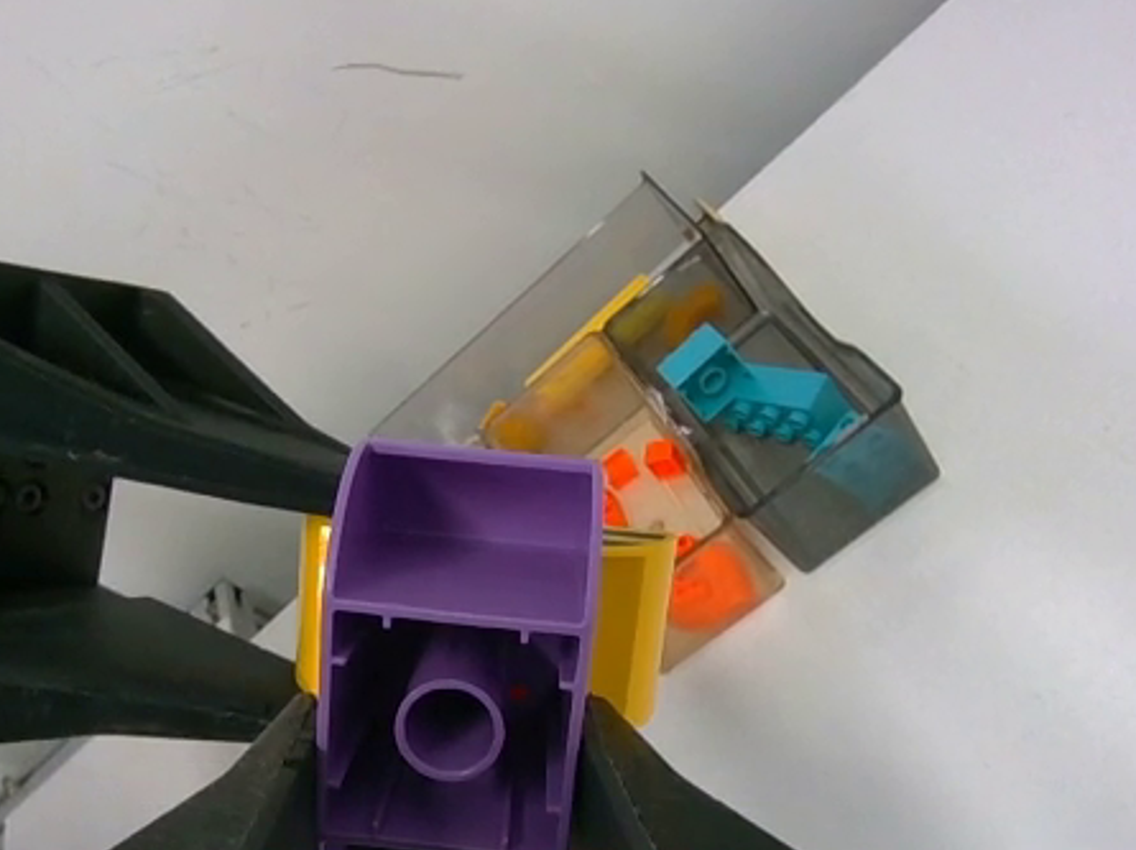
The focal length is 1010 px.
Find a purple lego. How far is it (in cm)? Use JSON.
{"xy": [463, 562], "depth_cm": 13.0}
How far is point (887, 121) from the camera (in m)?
0.545
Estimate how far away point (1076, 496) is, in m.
0.389
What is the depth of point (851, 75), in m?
0.664
